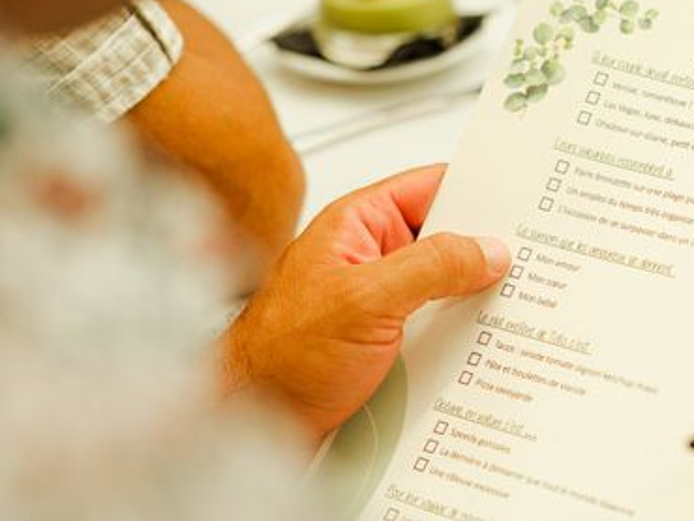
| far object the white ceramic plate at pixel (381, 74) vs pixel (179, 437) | the white ceramic plate at pixel (381, 74) |
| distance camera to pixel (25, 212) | 500 mm |
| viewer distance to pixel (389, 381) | 835 mm |
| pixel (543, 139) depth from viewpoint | 853 mm |
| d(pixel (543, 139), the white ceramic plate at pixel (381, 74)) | 296 mm |
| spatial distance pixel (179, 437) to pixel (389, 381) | 349 mm |
